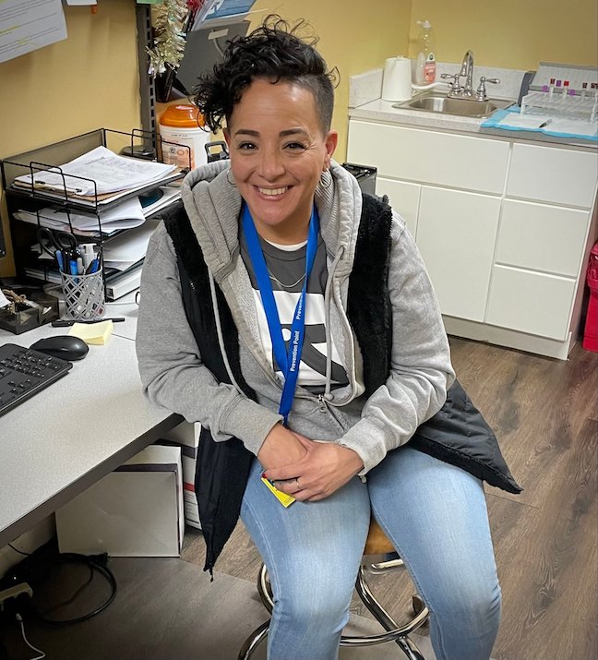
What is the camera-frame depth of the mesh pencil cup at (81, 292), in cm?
186.6
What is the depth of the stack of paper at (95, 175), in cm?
201.4
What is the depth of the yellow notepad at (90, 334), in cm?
180.0
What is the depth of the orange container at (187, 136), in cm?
231.1
